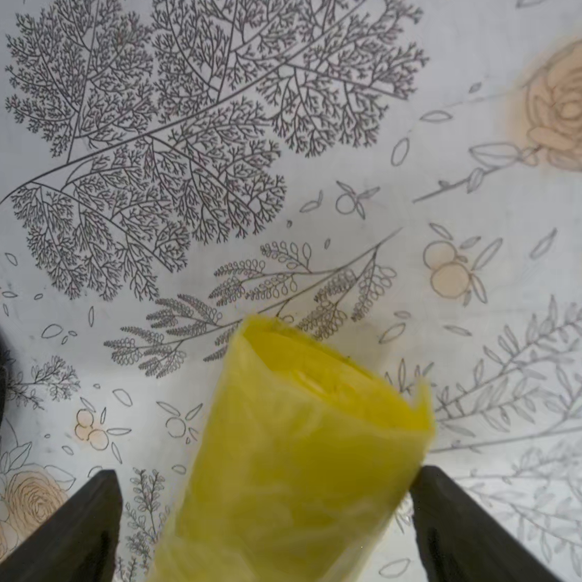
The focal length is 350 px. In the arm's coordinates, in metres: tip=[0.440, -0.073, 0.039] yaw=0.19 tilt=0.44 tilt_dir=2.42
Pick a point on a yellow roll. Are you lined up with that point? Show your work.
Yellow roll: at (301, 456)
Where the gripper would land: (262, 482)
Offset right in the picture ≈ 0.014 m
Offset up in the picture ≈ 0.020 m
Picture right, in the arm's axes = (cos(yaw), sin(yaw)) = (cos(0.19), sin(0.19)) = (0.982, 0.189)
Picture up, in the arm's axes = (-sin(yaw), cos(yaw)) = (-0.189, 0.982)
Move = offset right × picture right + offset up × picture up = 0.014 × (0.982, 0.189) + 0.020 × (-0.189, 0.982) = (0.010, 0.022) m
New position = tip + move = (0.440, -0.073) + (0.010, 0.022) = (0.450, -0.051) m
Length of the move = √(0.010² + 0.022²) = 0.024 m
Lined up (within 0.02 m)? 0.024 ≥ 0.02, so no
